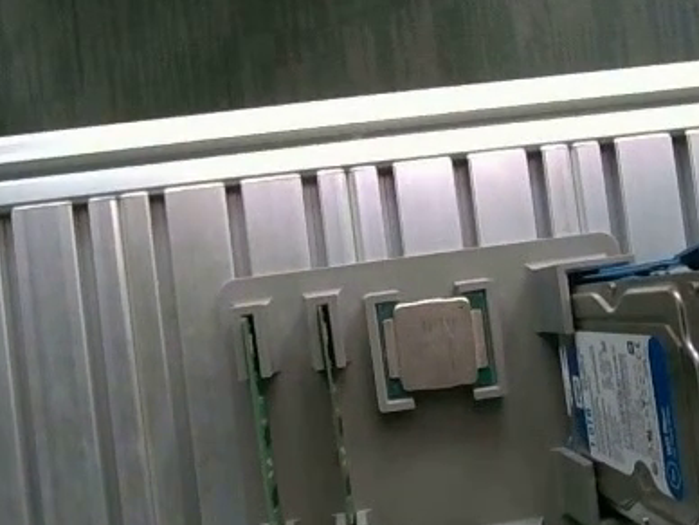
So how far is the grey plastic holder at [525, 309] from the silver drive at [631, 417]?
0.097m
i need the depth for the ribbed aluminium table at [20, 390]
0.361m
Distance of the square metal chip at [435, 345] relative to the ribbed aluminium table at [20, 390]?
0.212m
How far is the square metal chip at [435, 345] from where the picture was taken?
0.346m
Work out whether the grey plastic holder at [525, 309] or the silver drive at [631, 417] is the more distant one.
the grey plastic holder
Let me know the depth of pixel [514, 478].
0.356m
